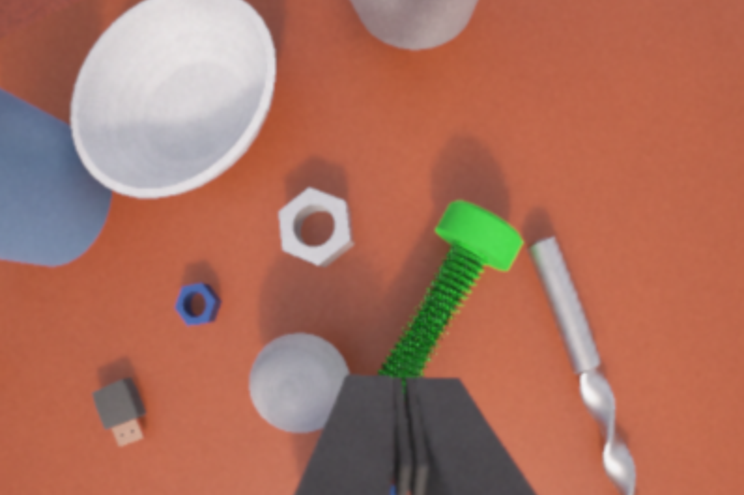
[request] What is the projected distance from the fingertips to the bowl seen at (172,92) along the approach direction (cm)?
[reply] 13.7 centimetres
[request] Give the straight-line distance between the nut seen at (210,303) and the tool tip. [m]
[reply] 0.124 metres
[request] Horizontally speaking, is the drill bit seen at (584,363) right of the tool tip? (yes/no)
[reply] Yes
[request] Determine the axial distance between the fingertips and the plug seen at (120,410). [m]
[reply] 0.091 metres
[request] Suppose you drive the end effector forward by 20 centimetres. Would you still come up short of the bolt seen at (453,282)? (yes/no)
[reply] No
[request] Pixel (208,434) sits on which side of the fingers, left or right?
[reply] Left
